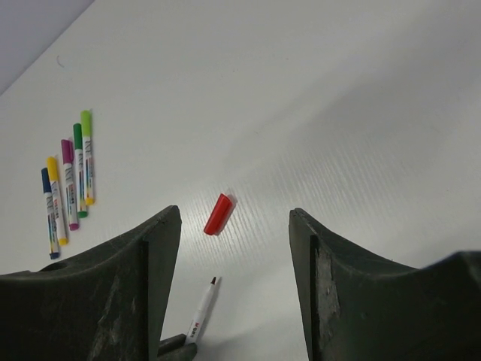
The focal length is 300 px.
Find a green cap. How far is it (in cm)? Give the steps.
Position in the image: (86, 116)
Endpoints: (86, 110), (86, 136)
Size in the image = 136 - 110 = 26 px
True size ~ 3.9 cm
Depth = focal length * true size / size in the image = 300 * 3.9 / 26 = 45.0 cm
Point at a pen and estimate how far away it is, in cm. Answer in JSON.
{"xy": [68, 157], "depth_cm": 42.7}
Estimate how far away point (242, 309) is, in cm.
26.7
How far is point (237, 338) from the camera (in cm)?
26.4
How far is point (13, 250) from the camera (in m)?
0.46
